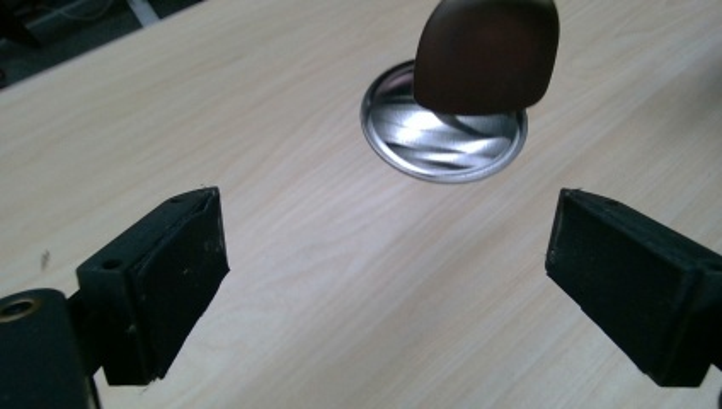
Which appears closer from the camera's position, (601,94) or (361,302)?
(361,302)

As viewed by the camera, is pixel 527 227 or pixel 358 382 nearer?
pixel 358 382

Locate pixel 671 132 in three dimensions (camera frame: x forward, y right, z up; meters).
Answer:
(0.321, 0.274, 0.063)

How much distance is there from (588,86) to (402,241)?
0.24 m

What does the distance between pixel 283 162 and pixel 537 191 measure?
0.21m

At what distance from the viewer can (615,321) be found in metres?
0.08

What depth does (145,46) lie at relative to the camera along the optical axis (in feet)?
1.31

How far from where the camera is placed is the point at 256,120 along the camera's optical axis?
1.125ft

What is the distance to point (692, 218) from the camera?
280 mm

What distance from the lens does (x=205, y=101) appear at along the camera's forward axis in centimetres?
35.6

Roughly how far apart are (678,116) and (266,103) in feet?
1.24

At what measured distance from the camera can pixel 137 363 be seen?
0.07m

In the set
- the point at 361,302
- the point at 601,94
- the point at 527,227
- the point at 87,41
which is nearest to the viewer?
the point at 361,302

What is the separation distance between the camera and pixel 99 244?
0.28 meters

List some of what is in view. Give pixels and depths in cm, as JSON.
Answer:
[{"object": "wooden spoon", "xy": [489, 51], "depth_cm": 20.0}]

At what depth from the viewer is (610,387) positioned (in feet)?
0.74

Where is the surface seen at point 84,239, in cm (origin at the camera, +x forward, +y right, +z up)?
(28.8, -21.7, -2.8)

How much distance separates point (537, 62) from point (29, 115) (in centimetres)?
44.7
